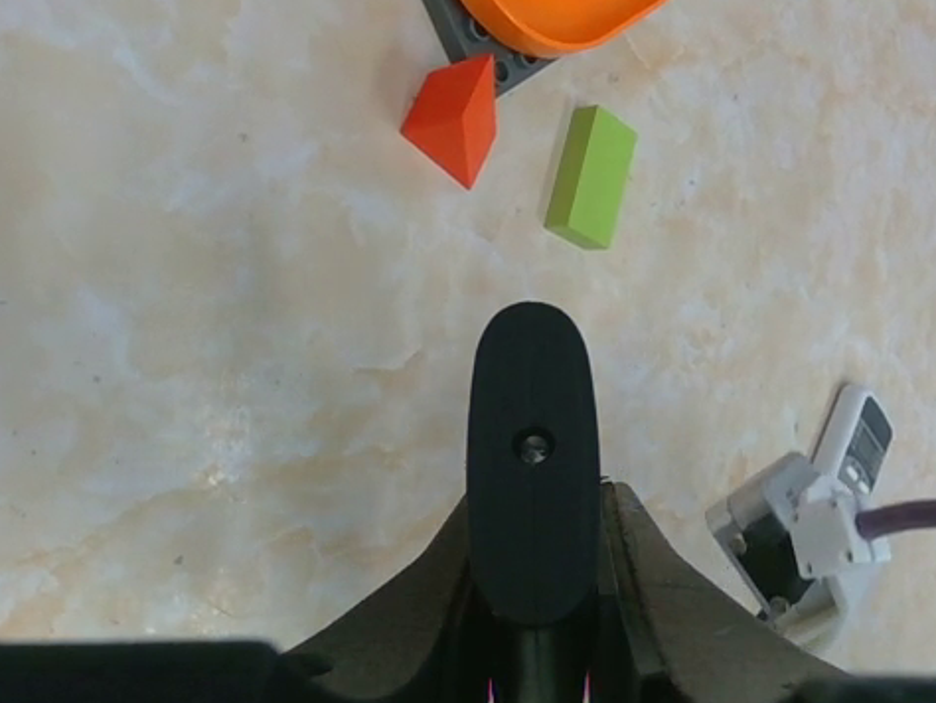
To pick up the green block located at (593, 166), how wide is it across in cm? -> 2.7 cm
Is the red block located at (449, 127)'s width under 1 cm? -> no
Let me know the depth of the green block located at (593, 166). [cm] -> 33.0 cm
The red block located at (449, 127) is how far from the camera in cm? -> 27.2 cm
